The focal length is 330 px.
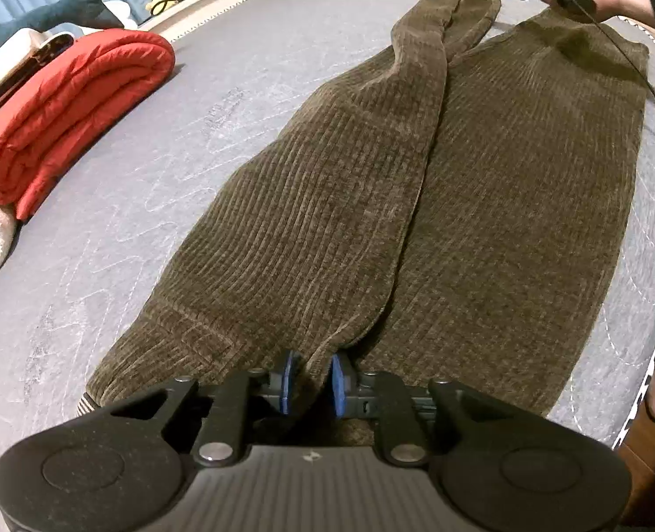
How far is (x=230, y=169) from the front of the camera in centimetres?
33.7

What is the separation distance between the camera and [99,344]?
0.876 ft

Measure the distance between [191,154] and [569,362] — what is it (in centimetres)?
44.6

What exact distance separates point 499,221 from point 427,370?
11.4 centimetres

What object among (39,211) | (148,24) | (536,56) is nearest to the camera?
(536,56)

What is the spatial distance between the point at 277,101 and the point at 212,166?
130 millimetres

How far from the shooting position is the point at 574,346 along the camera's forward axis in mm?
149

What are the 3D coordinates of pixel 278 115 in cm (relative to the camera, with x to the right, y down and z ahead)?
(-5.8, -18.5, 37.0)

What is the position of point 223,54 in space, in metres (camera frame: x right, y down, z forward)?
(-0.233, -0.493, 0.618)

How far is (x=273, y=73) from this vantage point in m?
0.454

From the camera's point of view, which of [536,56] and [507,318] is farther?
[536,56]

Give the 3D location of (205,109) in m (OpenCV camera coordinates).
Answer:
(-0.190, -0.251, 0.455)

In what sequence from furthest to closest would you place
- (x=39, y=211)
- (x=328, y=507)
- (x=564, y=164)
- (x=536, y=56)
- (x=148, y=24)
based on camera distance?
(x=148, y=24), (x=39, y=211), (x=536, y=56), (x=564, y=164), (x=328, y=507)

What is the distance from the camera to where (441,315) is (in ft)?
0.600

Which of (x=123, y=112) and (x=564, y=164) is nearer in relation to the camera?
(x=564, y=164)

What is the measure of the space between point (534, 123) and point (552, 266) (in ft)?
0.498

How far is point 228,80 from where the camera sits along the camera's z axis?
0.500 metres

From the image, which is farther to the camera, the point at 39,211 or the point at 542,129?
the point at 39,211

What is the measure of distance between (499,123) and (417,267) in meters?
0.170

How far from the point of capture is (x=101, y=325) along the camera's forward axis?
0.280 m

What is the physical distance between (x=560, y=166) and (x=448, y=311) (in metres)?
0.165

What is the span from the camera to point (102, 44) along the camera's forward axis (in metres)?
0.468

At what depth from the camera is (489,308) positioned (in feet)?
0.580
